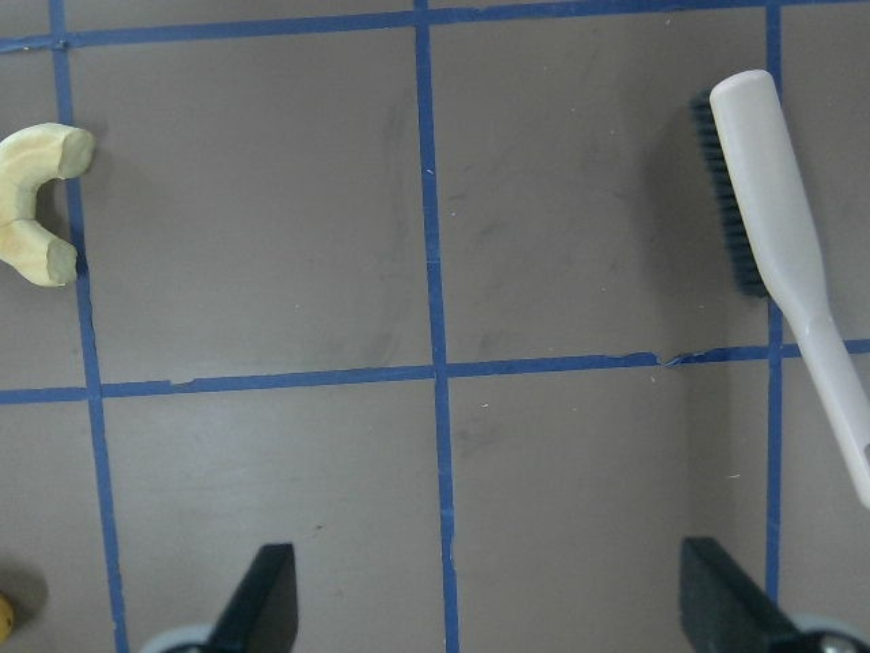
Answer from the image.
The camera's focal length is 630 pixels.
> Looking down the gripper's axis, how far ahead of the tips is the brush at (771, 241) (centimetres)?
23.6 cm along the approach axis.
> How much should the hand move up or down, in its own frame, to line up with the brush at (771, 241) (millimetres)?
Go 89 mm up.
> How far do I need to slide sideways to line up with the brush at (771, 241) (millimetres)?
193 mm right, more or less.
